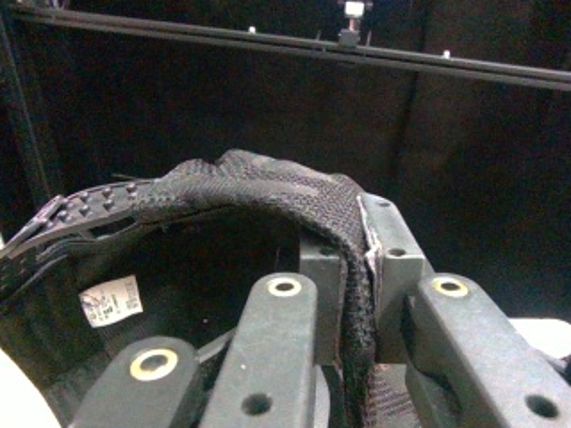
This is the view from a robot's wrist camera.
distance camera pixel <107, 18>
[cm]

Depth: 112.1 cm.

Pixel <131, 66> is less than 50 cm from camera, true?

No

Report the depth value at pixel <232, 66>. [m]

Depth: 1.170 m.

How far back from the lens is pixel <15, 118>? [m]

1.283 m or so.

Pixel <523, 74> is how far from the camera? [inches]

36.6 in from the camera.

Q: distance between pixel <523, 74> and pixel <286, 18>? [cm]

I'd say 63.6 cm.

